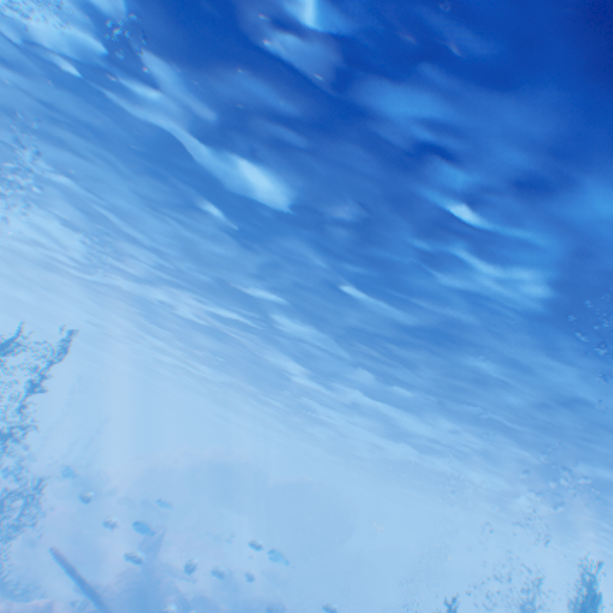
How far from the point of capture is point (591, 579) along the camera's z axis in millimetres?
15730

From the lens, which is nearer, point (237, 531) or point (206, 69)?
point (206, 69)

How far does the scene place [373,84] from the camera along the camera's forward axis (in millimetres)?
9226

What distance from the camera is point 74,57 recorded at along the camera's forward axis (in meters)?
13.0

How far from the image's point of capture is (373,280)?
15330mm

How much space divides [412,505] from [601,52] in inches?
2374

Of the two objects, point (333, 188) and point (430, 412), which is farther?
point (430, 412)

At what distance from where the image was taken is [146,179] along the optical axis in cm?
1658

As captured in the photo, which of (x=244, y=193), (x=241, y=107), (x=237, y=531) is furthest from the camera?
(x=237, y=531)

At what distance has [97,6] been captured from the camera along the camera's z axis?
36.5 ft

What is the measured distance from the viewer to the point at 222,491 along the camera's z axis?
42.0 metres

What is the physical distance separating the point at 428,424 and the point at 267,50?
2034cm

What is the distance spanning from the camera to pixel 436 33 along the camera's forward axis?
307 inches

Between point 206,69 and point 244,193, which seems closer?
point 206,69

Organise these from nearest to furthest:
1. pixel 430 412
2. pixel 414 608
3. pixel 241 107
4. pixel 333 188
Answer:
pixel 241 107, pixel 333 188, pixel 430 412, pixel 414 608

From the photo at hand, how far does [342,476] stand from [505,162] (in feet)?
193

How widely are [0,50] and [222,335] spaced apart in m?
16.2

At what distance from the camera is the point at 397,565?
50701 millimetres

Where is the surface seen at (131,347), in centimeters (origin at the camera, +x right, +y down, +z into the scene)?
(-1273, 336, 4433)

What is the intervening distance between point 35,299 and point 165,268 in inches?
962

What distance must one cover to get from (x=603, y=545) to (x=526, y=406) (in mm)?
23870

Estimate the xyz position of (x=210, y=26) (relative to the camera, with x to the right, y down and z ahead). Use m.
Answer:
(-1.48, -4.60, 10.06)

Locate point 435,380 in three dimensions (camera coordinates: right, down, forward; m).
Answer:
(4.92, 2.83, 20.10)
